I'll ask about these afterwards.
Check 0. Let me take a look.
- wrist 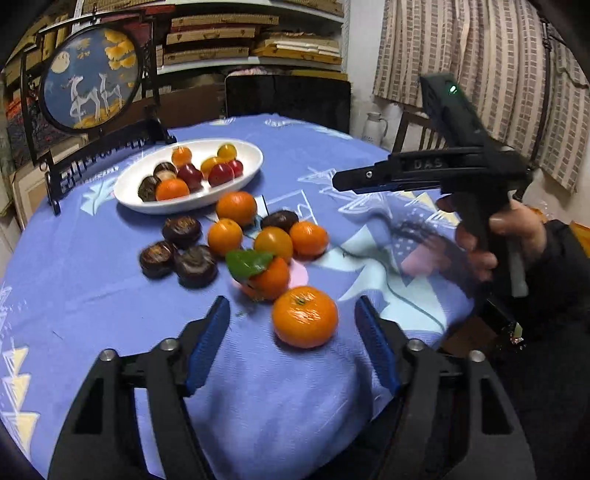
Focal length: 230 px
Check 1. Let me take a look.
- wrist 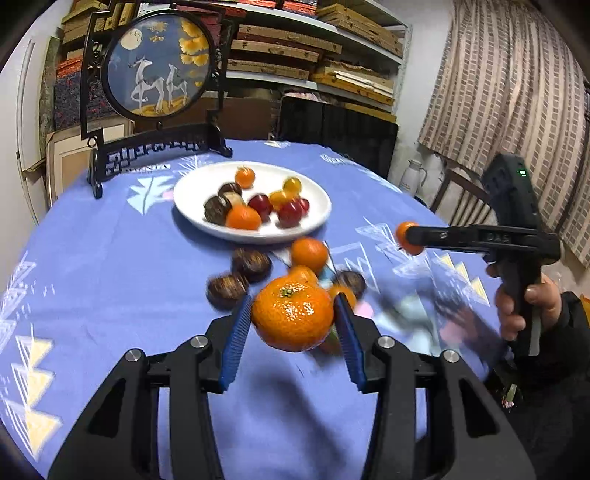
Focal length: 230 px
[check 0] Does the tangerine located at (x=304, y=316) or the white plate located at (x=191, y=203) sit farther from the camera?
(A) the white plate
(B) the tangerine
A
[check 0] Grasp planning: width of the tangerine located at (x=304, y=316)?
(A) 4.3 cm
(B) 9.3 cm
A
